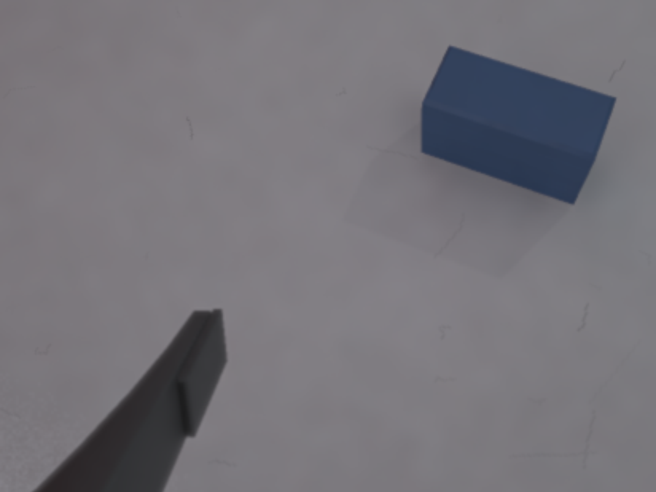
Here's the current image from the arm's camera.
Could you estimate how far pixel (x=120, y=281) is from the camera?
About 20.3 centimeters
Say how far the block seen at (x=513, y=123) is from pixel (x=464, y=35).
About 6.0 centimeters
The block seen at (x=513, y=123) is how far from the camera?
About 17.4 centimeters
